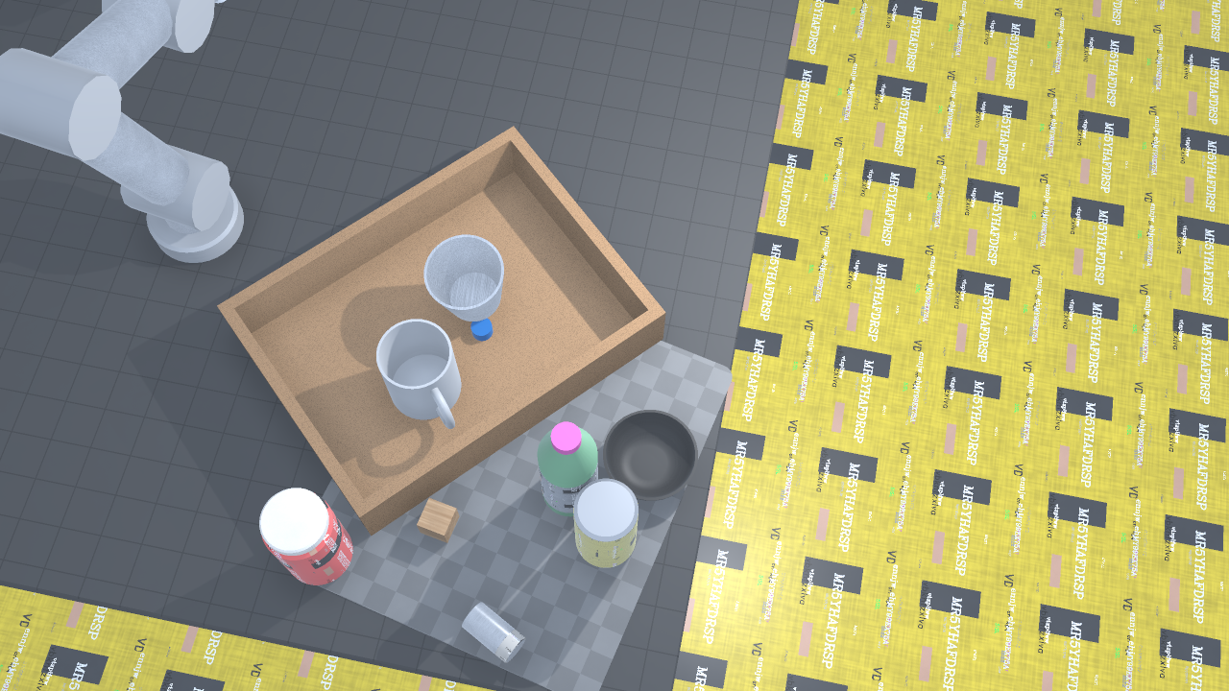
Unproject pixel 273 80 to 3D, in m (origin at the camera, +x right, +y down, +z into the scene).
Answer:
(-0.434, -0.338, 1.656)

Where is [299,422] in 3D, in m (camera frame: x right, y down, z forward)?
(-0.338, 0.083, 1.397)

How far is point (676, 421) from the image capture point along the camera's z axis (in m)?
1.448

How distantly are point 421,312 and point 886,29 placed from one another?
1419 millimetres

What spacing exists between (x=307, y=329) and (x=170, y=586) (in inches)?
12.78

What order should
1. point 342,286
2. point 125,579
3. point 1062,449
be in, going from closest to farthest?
point 125,579 < point 342,286 < point 1062,449

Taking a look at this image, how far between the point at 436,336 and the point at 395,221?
16.5 centimetres

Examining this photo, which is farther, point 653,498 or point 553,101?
point 553,101

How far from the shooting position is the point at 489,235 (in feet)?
5.143

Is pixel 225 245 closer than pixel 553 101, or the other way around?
pixel 225 245

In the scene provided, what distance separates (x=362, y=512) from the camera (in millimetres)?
1359

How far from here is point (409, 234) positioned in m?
1.564

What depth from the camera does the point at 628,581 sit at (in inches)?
55.45

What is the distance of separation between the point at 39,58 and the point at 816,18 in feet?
5.607

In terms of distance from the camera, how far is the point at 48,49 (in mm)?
1671

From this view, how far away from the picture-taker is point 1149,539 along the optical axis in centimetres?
217.1

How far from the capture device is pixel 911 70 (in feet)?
8.307
